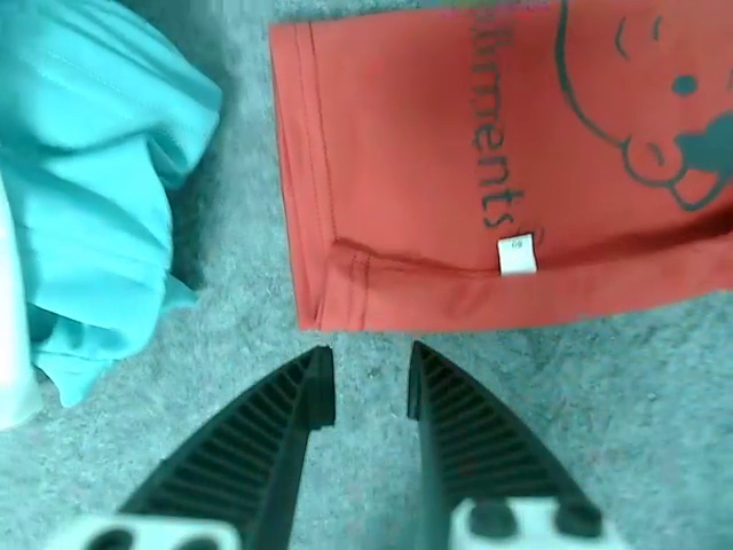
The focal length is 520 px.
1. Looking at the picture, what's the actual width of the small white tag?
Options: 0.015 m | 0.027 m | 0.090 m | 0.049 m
0.015 m
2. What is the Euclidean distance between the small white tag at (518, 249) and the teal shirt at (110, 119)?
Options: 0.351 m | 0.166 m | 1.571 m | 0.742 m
0.166 m
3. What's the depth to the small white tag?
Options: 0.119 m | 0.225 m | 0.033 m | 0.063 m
0.225 m
